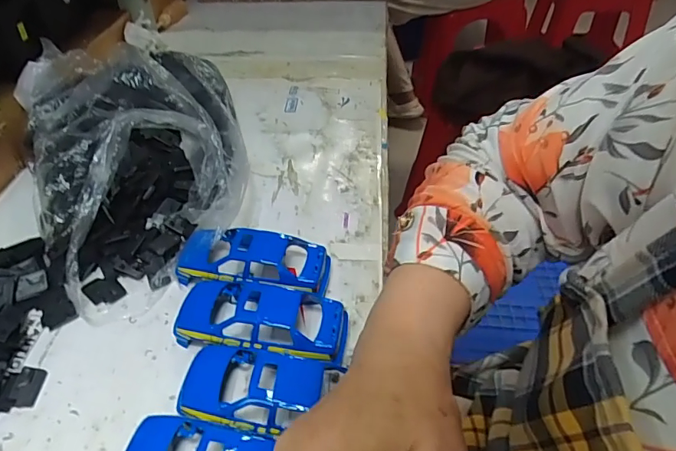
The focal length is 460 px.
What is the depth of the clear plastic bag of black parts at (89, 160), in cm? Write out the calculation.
Edge pixels: (47, 42), (103, 323)
Real span: about 30.8 cm
Apparent span = sqrt((103 - 47)^2 + (323 - 42)^2) = 287 px
Depth = focal length * real span / apparent span = 460 * 30.8 / 287 = 49.4 cm
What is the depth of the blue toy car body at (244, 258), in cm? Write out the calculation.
Edge pixels: (179, 254), (330, 265)
Real span: about 12.8 cm
Apparent span = sqrt((330 - 179)^2 + (265 - 254)^2) = 151 px
Depth = focal length * real span / apparent span = 460 * 12.8 / 151 = 39.0 cm
